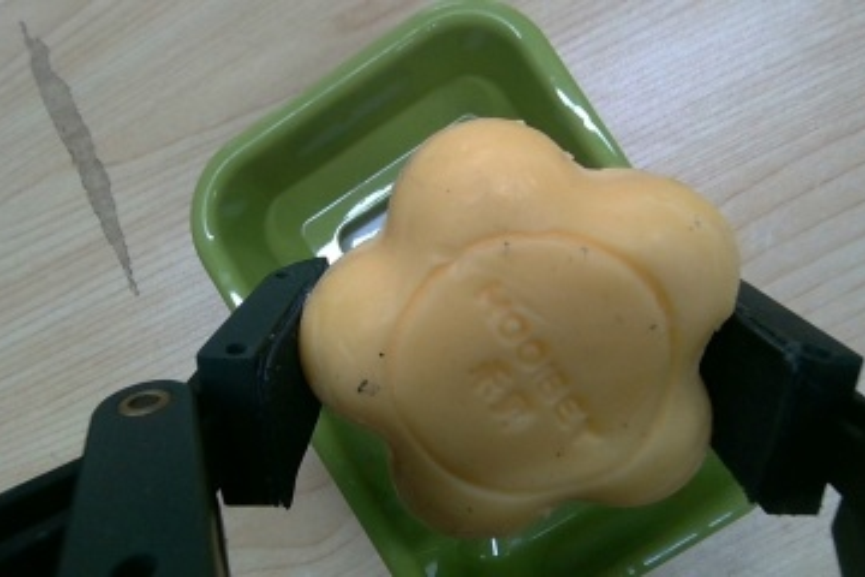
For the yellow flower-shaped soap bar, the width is 54 mm.
